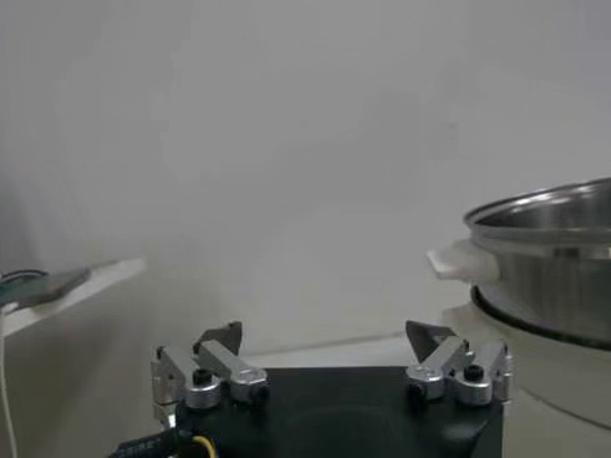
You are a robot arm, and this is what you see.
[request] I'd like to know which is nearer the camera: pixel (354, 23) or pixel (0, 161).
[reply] Pixel (354, 23)
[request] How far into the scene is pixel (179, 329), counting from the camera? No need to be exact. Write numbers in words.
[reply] Twenty-nine inches
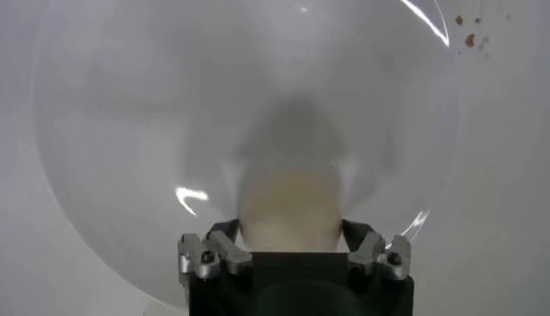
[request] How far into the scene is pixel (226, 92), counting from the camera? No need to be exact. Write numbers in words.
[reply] Nine inches
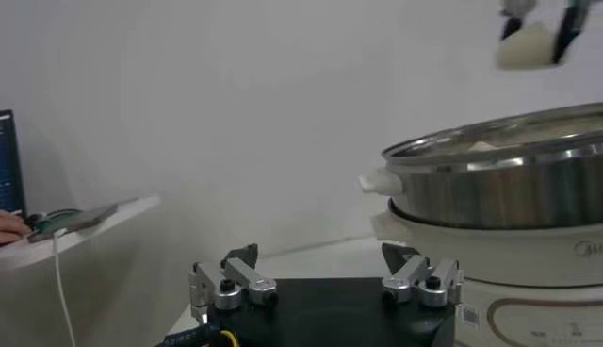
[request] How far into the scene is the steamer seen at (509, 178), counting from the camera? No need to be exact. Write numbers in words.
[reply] Ten inches
